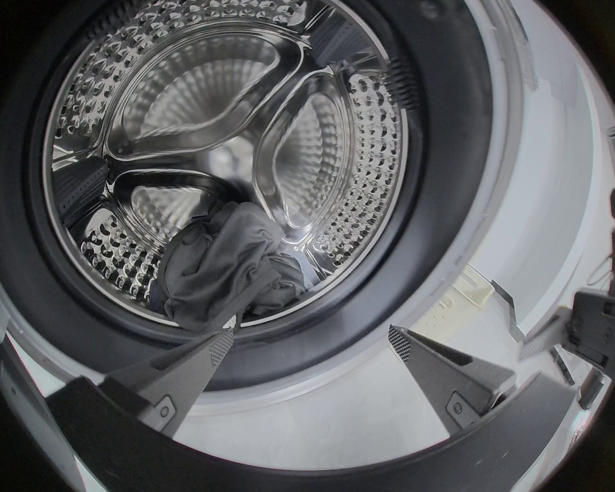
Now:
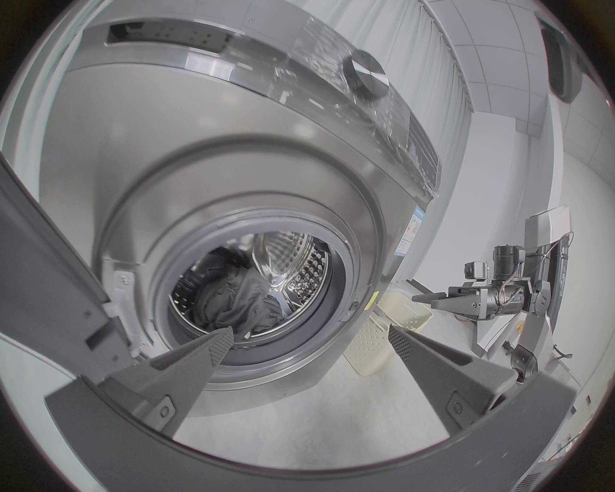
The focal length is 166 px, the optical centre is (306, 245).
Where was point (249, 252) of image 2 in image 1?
[248, 180]
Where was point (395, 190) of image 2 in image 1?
out of view
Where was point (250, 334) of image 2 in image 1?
[240, 320]
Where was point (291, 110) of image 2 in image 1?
out of view
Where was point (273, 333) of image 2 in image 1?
[288, 318]
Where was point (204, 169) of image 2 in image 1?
out of view
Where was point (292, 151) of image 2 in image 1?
out of view
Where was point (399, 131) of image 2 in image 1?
out of view
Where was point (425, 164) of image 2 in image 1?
out of view
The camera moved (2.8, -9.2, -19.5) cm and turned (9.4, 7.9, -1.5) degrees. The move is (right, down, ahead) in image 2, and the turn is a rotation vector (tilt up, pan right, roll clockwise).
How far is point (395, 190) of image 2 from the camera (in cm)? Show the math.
Same point in image 1: out of view, so can't triangulate
Depth ≈ 22.8 cm
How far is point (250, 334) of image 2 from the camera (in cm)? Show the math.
Same point in image 1: (240, 320)
Lens distortion: too large to triangulate
Depth ≈ 33.2 cm
